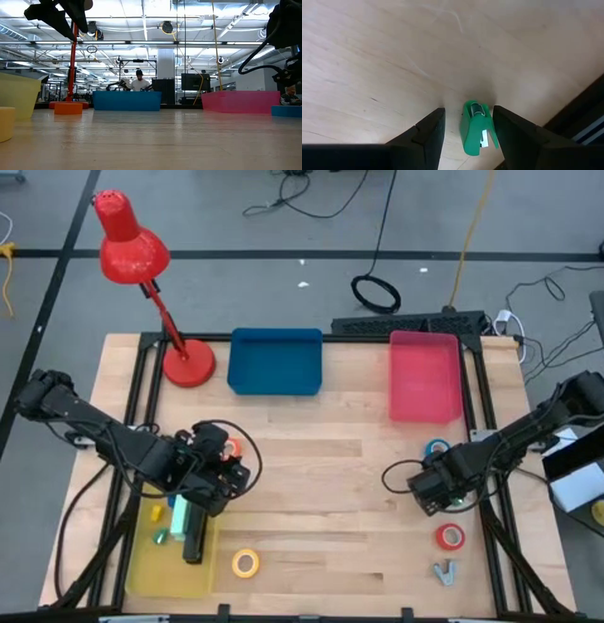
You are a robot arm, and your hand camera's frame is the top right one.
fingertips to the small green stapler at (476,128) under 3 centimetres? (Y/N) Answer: Y
